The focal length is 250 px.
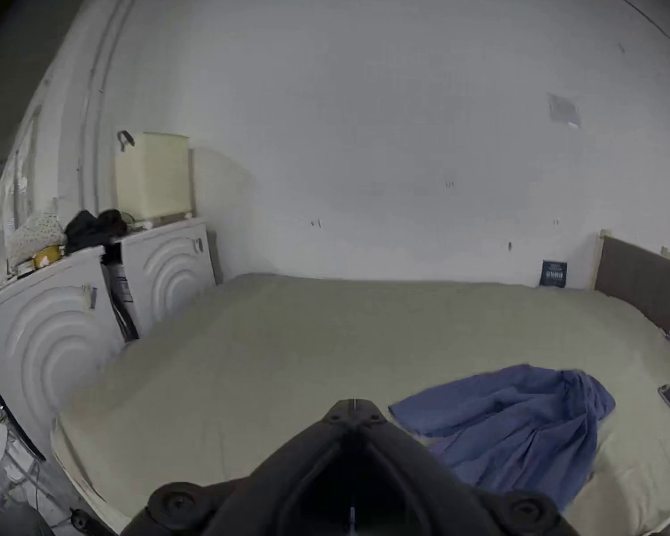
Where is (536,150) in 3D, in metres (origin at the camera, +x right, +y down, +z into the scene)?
(0.967, -0.622, 0.901)

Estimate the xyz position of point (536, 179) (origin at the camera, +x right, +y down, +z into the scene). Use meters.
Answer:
(0.975, -0.478, 0.940)

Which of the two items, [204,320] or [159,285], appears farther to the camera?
[159,285]

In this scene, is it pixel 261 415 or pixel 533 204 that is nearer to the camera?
pixel 261 415

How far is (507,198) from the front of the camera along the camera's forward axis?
1009 mm

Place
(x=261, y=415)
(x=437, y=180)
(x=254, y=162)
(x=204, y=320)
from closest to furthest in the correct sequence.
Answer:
1. (x=261, y=415)
2. (x=204, y=320)
3. (x=437, y=180)
4. (x=254, y=162)

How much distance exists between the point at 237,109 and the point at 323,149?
57.7cm

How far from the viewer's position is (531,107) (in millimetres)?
844

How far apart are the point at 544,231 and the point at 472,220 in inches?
16.48

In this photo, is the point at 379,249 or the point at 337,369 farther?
the point at 379,249

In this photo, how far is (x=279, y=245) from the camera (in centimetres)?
132.8

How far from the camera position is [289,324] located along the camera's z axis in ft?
2.488

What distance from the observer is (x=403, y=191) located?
3.677 feet

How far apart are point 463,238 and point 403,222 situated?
0.990 ft

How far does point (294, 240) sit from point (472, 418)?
3.716ft

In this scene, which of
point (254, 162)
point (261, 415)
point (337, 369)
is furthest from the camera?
point (254, 162)

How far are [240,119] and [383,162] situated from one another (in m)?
0.813

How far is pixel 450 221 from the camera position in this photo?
110.5cm

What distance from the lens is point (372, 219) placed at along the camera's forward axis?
118.8 centimetres

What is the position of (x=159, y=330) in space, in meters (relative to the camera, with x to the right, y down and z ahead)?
(-0.625, 0.201, 0.745)

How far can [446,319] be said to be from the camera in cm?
73.6

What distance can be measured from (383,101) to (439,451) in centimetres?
130.0

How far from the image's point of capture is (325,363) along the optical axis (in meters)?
0.560
